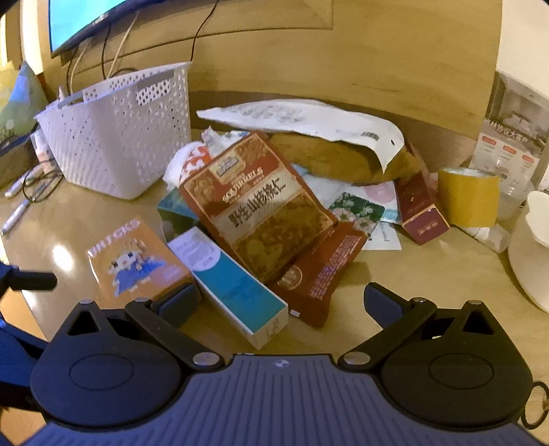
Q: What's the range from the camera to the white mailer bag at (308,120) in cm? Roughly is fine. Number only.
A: 27
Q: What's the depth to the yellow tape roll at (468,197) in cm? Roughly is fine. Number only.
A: 23
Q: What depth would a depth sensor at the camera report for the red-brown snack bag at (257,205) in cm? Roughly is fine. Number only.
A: 23
